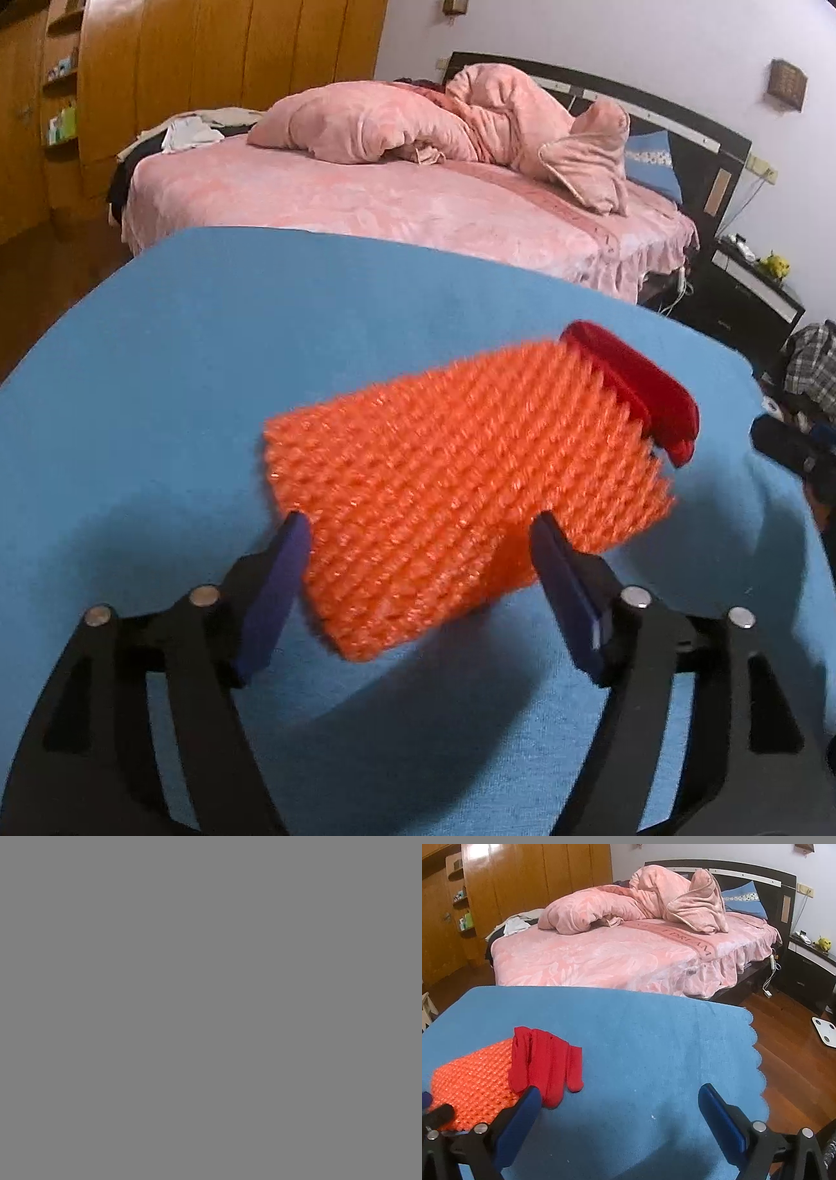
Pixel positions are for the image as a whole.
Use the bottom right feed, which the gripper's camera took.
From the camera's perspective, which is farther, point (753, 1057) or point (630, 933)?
point (630, 933)

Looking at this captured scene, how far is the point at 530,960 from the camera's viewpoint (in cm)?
58.6

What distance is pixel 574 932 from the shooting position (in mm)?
818

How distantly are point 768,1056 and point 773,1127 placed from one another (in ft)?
1.269

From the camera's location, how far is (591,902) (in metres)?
0.776

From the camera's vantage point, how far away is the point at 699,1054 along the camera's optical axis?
19.9cm

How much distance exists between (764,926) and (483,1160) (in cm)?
175.3

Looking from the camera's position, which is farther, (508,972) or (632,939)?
(632,939)

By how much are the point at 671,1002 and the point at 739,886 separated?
6.093 ft

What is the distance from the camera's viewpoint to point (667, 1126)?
139 mm

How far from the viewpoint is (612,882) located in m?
2.950

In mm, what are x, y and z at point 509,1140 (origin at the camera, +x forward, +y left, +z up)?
(60, 51, -54)

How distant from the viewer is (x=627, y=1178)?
4.09 inches

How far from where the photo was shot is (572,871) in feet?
8.039

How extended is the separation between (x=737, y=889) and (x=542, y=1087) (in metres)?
2.016

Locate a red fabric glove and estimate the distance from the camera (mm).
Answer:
(546, 1061), 160 mm

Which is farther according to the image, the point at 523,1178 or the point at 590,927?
the point at 590,927

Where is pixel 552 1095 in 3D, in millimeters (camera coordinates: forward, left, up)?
(146, 64, -69)
